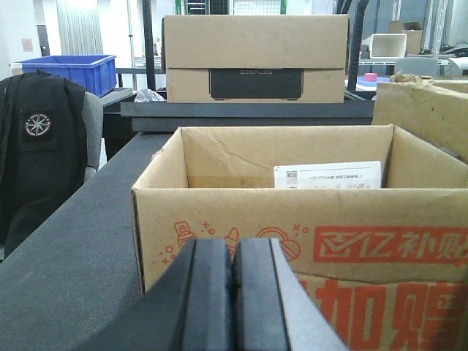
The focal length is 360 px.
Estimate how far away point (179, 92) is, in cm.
98.5
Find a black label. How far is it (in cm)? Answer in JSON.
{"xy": [256, 85], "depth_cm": 96.4}
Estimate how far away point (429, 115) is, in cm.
33.7
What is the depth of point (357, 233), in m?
0.215
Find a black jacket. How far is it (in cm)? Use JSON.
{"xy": [41, 147], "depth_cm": 111.6}
